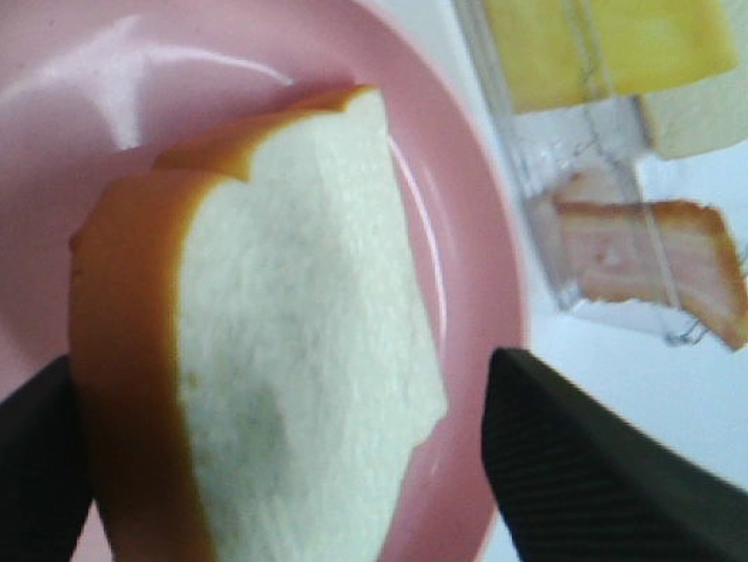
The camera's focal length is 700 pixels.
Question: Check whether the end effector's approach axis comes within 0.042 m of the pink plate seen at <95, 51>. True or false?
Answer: False

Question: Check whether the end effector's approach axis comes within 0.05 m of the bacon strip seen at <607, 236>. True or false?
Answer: False

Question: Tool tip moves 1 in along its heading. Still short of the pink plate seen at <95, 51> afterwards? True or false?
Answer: True

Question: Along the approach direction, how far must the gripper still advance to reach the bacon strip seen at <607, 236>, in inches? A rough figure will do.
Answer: Around 5 in

